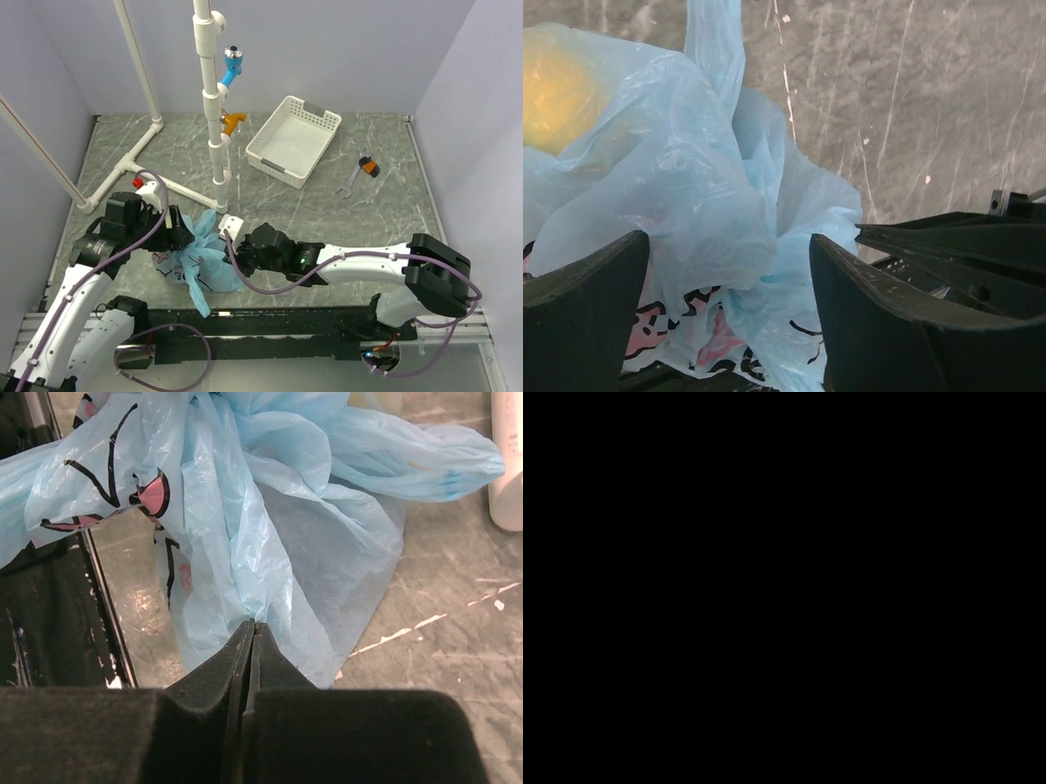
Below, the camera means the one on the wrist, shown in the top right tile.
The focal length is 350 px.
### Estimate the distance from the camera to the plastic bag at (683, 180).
~14.6 cm.

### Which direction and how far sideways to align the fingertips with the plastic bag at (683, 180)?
1.8 cm to the left.

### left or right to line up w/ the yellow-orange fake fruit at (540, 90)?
Left.

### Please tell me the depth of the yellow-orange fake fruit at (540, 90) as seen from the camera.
~16.2 cm.

